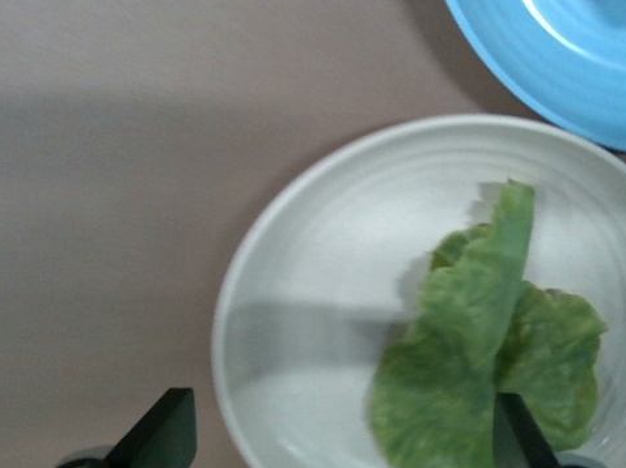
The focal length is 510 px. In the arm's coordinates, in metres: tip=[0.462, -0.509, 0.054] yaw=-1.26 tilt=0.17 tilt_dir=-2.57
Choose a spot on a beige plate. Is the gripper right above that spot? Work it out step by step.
Beige plate: at (308, 336)
Spot straight below the gripper: (347, 333)
Error right in the image ≈ -0.017 m
Error up in the image ≈ 0.000 m
Image right, in the arm's axes = (cos(yaw), sin(yaw)) = (cos(-1.26), sin(-1.26)) = (0.306, -0.952)
Image up, in the arm's axes = (-sin(yaw), cos(yaw)) = (0.952, 0.306)
Move = error right * image right + error up * image up = -0.017 * (0.306, -0.952) + 0.000 * (0.952, 0.306) = (-0.005, 0.016) m
Target = tip + move = (0.462, -0.509) + (-0.005, 0.016) = (0.457, -0.493) m
Length of the move = sqrt((-0.005)^2 + 0.016^2) = 0.017 m
Lined up (within 0.02 m)? 0.017 < 0.02, so yes
